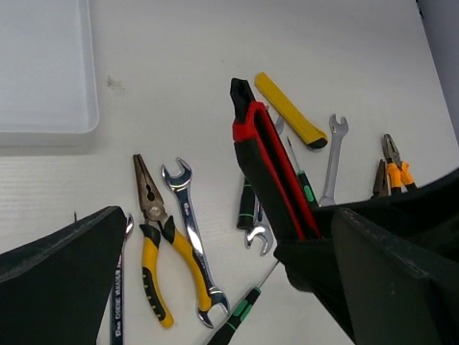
Rotating the image by a full turn, which half holds the white tray near (16, 65), right or left? Answer: left
To tow the white tray near (16, 65) toward the nearer side edge of the picture, do you pull it right? Answer: no
